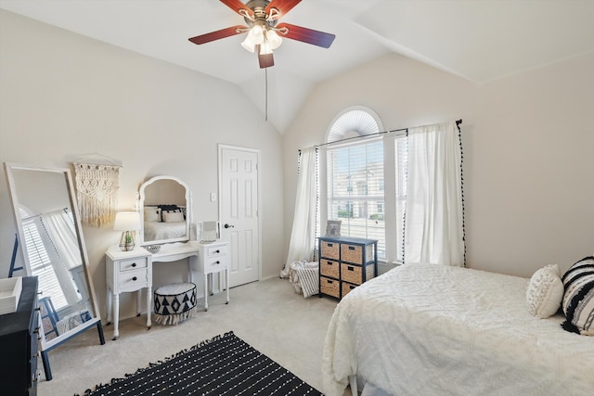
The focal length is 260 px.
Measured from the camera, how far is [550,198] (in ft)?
7.36

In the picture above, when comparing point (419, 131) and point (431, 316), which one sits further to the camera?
point (419, 131)

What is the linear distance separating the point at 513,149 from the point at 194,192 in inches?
139

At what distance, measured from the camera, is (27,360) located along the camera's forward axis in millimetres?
1286

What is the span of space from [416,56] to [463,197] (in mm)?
1490

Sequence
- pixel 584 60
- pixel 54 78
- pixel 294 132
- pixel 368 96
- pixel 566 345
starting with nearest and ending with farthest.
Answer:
pixel 566 345 → pixel 584 60 → pixel 54 78 → pixel 368 96 → pixel 294 132

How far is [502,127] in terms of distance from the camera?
246cm

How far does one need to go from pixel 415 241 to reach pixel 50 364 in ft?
11.4

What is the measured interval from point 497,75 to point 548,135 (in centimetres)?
69

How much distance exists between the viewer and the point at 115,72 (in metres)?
2.88

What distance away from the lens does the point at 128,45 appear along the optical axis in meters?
2.88

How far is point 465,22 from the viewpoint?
197cm

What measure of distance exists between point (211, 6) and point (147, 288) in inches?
114

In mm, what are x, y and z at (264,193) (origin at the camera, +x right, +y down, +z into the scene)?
(-526, -76, 4324)

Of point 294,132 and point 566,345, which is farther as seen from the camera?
point 294,132

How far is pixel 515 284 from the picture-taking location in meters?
2.01

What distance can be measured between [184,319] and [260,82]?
10.4ft

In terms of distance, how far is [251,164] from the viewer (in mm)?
4125

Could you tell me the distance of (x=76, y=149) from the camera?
2.64m

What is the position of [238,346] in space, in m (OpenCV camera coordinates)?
(-0.52, 1.32, 2.33)

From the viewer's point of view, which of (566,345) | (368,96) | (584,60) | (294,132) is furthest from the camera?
(294,132)

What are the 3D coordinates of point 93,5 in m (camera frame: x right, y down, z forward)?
(-1.74, -1.65, 2.25)

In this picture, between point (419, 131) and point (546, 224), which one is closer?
point (546, 224)
